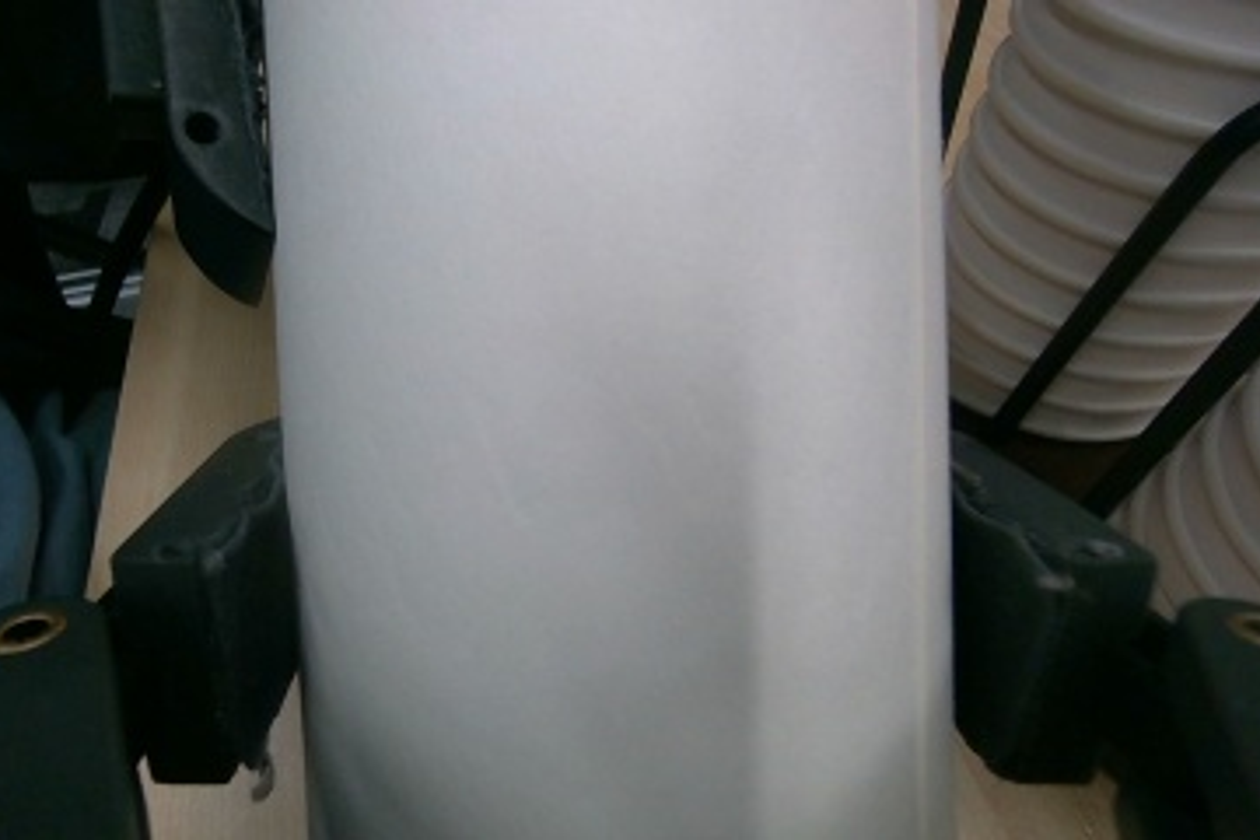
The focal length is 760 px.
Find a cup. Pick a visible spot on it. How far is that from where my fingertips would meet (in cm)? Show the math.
Where the fingertips would meet: pixel (586, 463), depth ≈ 11.2 cm
Cup: pixel (610, 435), depth ≈ 6.0 cm
Ahead = object depth - fingertip depth = 6.0 - 11.2 = -5.2 cm
Right of the fingertips ≈ -0.2 cm
Down from the fingertips ≈ -0.5 cm
Distance = sqrt(ahead^2 + right^2 + down^2) = sqrt((-5.2)^2 + (-0.2)^2 + (-0.5)^2) = 5.2 cm
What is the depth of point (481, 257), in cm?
6.0
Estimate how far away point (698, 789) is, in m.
0.061
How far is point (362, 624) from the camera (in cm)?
6.8
